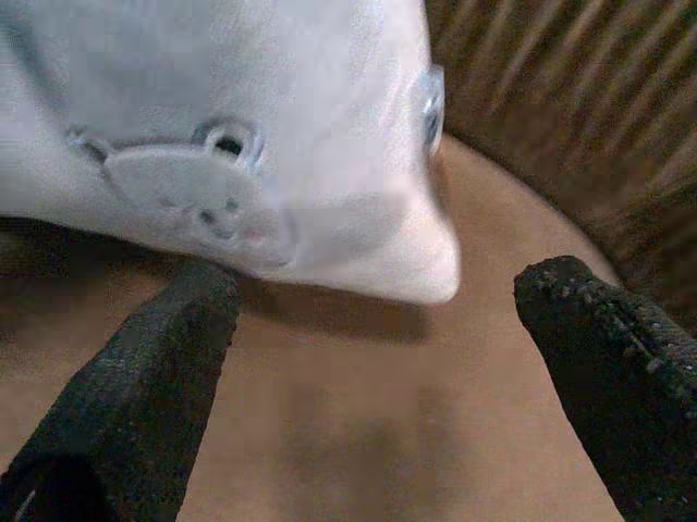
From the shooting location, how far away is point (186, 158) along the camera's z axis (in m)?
0.138

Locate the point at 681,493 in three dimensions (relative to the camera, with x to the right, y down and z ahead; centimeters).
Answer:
(4.5, 3.2, 6.0)

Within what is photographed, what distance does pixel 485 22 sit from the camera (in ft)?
1.366

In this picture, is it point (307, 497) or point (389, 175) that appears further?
point (307, 497)

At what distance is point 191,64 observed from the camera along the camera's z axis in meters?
0.117

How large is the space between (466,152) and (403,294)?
0.304 m

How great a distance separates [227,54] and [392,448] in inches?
9.34

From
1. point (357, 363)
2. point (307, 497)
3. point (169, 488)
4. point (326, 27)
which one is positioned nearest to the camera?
point (169, 488)

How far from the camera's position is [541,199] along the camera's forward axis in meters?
0.477

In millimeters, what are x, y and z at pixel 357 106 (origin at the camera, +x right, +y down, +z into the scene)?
(2, -47, 141)

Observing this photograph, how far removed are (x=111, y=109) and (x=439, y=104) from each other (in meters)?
0.113

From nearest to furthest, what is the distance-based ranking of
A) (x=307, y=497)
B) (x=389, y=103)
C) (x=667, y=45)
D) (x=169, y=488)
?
(x=169, y=488), (x=389, y=103), (x=307, y=497), (x=667, y=45)

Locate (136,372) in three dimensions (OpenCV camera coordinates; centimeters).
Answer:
(-3.1, 1.7, 6.4)

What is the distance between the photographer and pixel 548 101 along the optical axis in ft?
1.400

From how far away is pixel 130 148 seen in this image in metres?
0.141

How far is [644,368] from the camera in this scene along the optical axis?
0.064 metres

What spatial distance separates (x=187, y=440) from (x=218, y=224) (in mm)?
107

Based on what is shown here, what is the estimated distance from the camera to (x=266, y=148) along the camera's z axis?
0.139 m

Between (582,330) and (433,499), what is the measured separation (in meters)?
0.227

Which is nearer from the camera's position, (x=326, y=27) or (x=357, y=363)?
(x=326, y=27)

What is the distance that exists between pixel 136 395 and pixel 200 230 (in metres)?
0.122

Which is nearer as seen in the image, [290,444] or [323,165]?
[323,165]

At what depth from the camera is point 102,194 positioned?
16.5 centimetres
